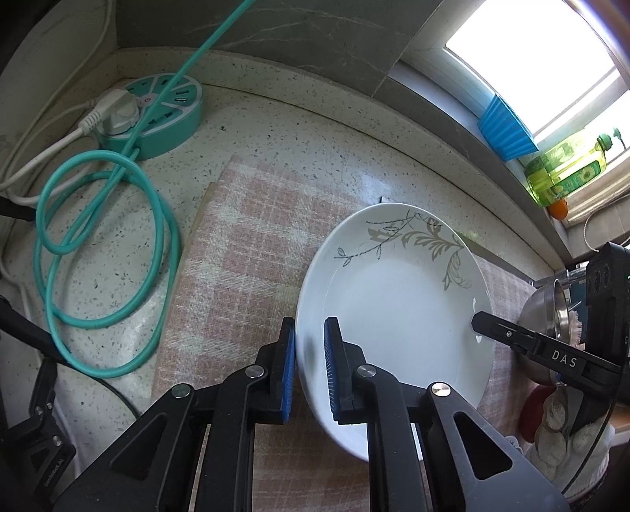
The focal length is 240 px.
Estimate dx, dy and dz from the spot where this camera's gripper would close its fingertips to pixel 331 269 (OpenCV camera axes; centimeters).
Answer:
(1.3, -3.0, 1.4)

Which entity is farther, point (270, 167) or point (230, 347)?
point (270, 167)

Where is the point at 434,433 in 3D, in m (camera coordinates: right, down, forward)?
(0.037, 0.051, 0.051)

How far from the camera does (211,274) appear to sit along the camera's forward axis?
127 millimetres

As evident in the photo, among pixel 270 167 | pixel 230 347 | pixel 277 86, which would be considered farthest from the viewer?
pixel 277 86

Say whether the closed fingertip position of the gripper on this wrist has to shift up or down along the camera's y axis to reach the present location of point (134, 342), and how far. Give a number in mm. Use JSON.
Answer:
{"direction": "down", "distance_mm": 21}

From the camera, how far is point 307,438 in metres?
0.119

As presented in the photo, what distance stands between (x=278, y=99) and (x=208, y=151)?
0.389 feet

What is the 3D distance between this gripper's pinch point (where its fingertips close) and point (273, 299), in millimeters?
27

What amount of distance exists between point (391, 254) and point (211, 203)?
133 mm

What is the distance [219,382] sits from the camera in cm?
11.4

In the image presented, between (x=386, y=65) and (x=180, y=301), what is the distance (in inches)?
11.41

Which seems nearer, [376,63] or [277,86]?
[376,63]

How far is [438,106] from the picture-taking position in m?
0.225

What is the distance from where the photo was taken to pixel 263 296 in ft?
0.455

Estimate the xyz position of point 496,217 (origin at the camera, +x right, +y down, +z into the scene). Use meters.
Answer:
(0.355, -0.084, 0.357)

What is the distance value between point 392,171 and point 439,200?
8.2cm

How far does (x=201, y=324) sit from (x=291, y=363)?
5.8 cm

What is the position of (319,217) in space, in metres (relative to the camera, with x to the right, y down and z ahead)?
(0.006, -0.032, 0.171)

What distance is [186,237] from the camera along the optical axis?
162 millimetres

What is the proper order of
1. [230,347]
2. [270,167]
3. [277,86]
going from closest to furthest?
[230,347] < [270,167] < [277,86]

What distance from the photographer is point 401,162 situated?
28.3cm

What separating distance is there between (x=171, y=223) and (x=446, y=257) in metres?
0.223

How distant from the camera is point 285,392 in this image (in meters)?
0.070

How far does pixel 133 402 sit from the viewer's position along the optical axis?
0.366 feet

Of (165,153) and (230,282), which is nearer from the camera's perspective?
(230,282)

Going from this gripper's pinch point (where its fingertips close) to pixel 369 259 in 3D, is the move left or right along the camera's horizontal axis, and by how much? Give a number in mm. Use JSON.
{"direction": "right", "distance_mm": 42}
